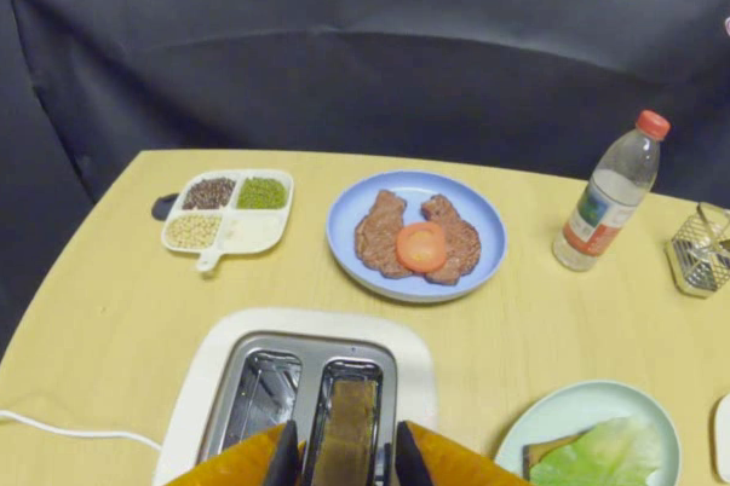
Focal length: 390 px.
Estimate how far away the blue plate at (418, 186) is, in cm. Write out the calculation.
Real size ≈ 20.8 cm
Edges: (328, 236), (505, 236)
Size in the image = 505 - 328 = 177 px
Distance from the camera = focal length * real size / size in the image = 390 * 20.8 / 177 = 45.8 cm
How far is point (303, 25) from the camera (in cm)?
49.9
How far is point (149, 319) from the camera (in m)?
0.374
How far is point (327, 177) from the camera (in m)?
0.537
